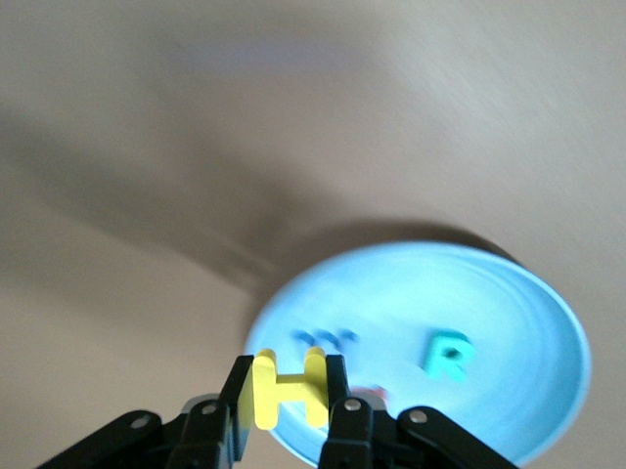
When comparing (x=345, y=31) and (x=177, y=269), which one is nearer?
(x=345, y=31)

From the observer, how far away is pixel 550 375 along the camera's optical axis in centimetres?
23.0

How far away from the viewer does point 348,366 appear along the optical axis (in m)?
0.246

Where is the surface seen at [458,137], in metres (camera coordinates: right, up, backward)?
(0.069, 0.048, -0.182)

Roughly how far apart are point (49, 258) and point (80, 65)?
12.1 cm

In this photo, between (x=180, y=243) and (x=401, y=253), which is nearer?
(x=401, y=253)

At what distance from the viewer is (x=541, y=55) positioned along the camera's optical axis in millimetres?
164

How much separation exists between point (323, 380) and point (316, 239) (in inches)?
3.35

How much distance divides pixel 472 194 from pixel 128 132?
0.593 feet

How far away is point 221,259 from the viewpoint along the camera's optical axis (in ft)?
0.732

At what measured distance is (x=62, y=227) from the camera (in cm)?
22.4

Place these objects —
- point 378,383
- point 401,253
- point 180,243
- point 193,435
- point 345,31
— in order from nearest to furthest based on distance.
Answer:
point 193,435 < point 345,31 < point 401,253 < point 180,243 < point 378,383

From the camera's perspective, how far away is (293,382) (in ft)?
0.486

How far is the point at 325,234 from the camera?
211 millimetres

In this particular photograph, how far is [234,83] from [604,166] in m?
0.184

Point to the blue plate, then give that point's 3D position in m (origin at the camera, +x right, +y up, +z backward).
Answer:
[509, 303], at (0.111, -0.039, -0.216)

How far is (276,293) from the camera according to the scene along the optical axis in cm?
23.0

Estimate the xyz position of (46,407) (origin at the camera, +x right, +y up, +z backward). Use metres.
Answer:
(-0.213, -0.136, -0.297)
